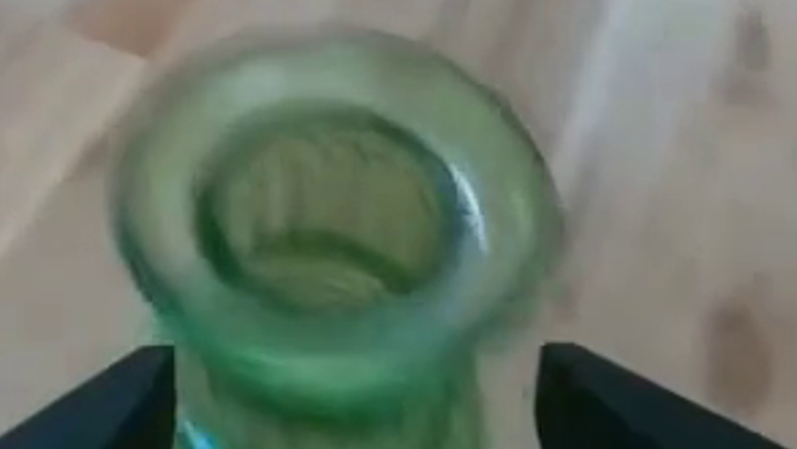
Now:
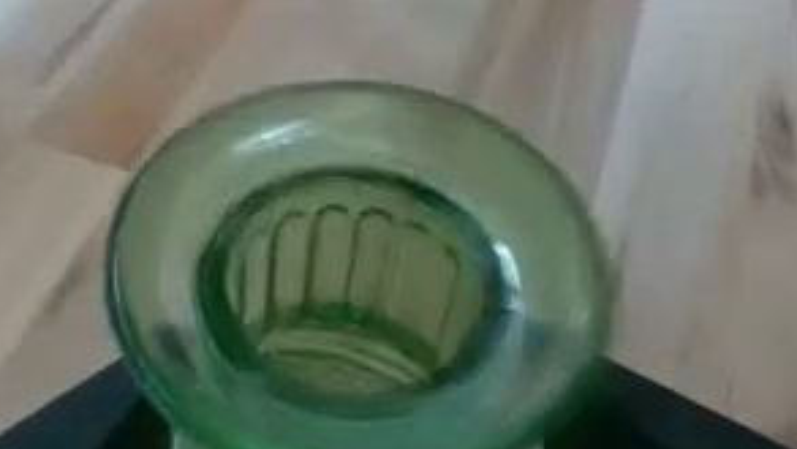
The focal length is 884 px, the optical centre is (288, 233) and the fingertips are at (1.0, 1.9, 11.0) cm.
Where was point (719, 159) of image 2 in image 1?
[695, 66]
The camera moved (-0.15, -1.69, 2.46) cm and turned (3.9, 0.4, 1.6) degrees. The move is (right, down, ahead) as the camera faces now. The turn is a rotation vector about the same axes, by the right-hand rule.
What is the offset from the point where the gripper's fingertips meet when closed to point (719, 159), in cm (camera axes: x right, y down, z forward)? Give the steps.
Match in image 1: (695, 66)
Lens distortion: small
With the camera's turn undone = (695, 66) rotated by (-3.9, -0.4, -1.6) degrees = (679, 117)
Disparity in y = 117 - 159 = -42 px
Pixels from centre = 117 - 233 = -116 px
Depth = (focal length * move down - pixels from centre * move ahead) / disparity = (884 * (-1.69) - (-116) * 2.46) / (-42) = (-1493.96 - (-285.36)) / (-42) = -1208.6 / (-42) = 28.8 cm
Right of the camera ≈ 14.2 cm
Down from the camera ≈ -2.4 cm
Offset = (right, down, depth) - fingertips = (14.2, -2.4, 28.8) - (1.0, 1.9, 11.0) = (13.2, -4.3, 17.8) cm
Would the fingertips close on that exact spot? no
